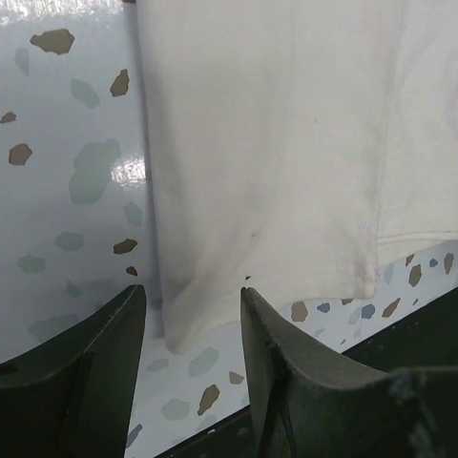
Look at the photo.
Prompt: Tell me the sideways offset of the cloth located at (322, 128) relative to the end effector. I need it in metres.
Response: 0.06 right

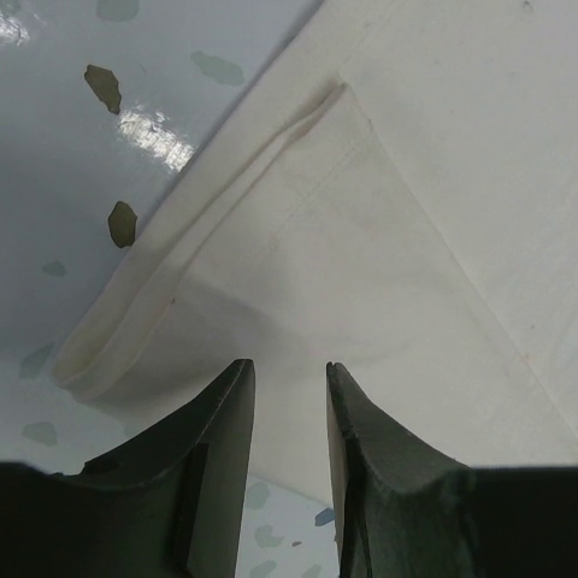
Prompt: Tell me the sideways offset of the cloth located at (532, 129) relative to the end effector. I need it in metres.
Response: 0.11 right

